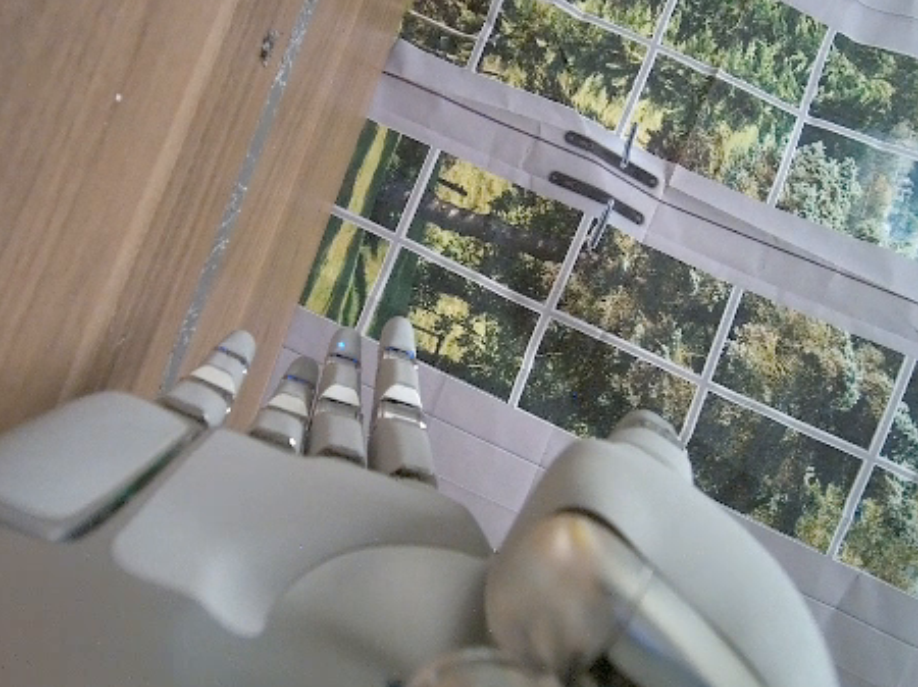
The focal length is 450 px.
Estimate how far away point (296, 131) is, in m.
0.344
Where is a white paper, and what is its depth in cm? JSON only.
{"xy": [898, 302], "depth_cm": 52.9}
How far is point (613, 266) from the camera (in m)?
0.546
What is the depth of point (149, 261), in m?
0.213
